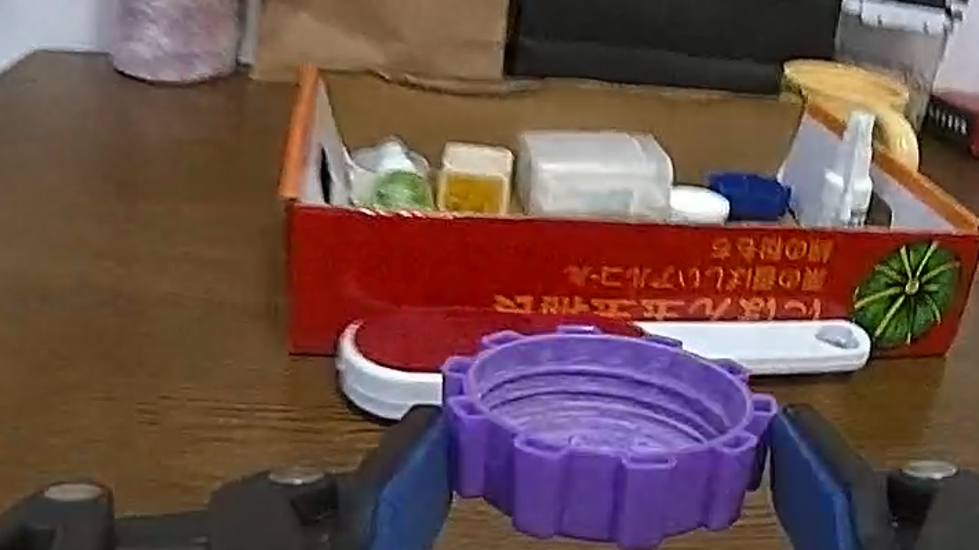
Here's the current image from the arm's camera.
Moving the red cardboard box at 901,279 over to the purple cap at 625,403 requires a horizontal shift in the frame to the left.
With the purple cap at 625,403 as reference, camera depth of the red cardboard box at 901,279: farther.
